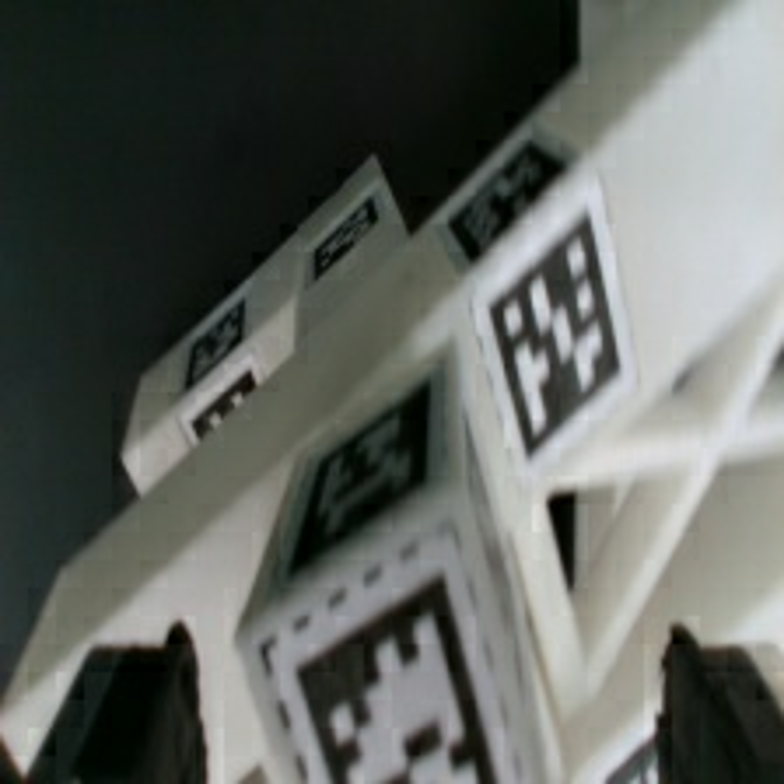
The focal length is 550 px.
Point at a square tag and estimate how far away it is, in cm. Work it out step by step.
Pixel: (551, 316)
Opposite edges: (484, 344), (625, 314)
Size in the image = √((625 - 484)² + (344 - 314)²) = 144 px
Real size ≈ 2.7 cm
Distance from the camera = focal length × real size / size in the image = 550 × 2.7 / 144 = 10.3 cm
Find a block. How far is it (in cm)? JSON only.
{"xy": [383, 635], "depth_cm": 6.7}
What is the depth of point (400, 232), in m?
0.142
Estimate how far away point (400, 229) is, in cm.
14.3
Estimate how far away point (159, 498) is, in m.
0.120
